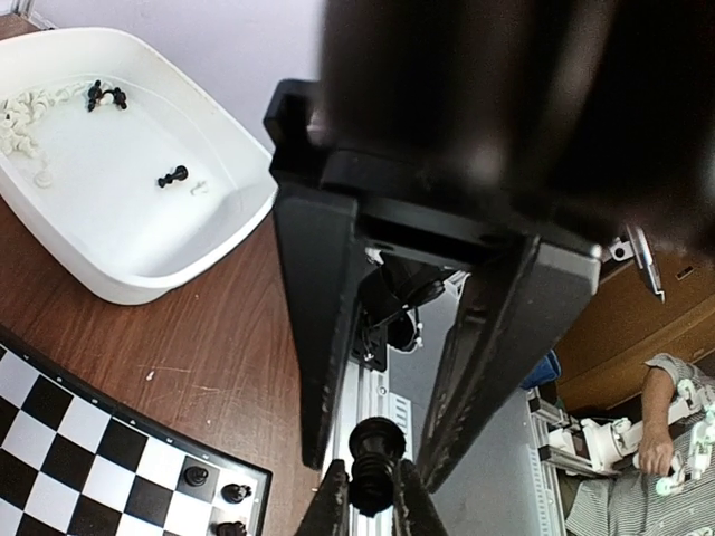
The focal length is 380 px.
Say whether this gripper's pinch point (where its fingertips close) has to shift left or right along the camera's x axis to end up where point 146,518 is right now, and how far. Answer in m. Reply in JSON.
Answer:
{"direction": "left", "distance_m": 0.155}

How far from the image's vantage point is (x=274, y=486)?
294 mm

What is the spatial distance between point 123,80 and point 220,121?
0.564ft

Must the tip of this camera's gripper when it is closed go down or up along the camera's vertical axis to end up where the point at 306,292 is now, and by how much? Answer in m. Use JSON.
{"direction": "up", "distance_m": 0.050}

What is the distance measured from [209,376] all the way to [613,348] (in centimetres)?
264.3

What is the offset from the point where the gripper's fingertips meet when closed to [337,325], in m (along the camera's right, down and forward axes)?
(-0.008, -0.042, -0.003)

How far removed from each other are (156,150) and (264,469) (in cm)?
38.7

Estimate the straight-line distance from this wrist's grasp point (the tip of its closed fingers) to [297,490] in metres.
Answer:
0.265

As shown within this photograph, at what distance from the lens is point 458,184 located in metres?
0.082

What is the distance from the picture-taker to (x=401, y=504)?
6.9cm

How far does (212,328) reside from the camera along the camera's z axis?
343mm

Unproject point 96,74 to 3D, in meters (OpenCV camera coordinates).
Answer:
(-0.366, -0.276, 0.364)

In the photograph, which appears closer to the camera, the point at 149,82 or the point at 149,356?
the point at 149,356

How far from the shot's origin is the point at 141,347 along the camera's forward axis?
28.0 centimetres

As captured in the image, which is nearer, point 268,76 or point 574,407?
point 268,76

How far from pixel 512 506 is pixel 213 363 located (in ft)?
1.627

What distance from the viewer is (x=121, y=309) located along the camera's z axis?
0.926ft

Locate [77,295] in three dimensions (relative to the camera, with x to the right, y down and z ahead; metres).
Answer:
(-0.250, 0.014, 0.257)

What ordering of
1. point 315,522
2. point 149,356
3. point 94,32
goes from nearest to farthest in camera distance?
1. point 315,522
2. point 149,356
3. point 94,32

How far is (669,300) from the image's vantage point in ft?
6.449

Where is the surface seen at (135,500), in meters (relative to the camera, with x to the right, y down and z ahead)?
(-0.162, 0.155, 0.197)

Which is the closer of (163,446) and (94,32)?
(163,446)

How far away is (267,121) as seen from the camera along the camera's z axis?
0.084 meters

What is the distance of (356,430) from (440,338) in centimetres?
51.3

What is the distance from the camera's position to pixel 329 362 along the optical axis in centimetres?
9.2

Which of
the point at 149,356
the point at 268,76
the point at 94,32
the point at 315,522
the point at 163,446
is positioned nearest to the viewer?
the point at 315,522

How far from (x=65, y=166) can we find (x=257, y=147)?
0.748ft
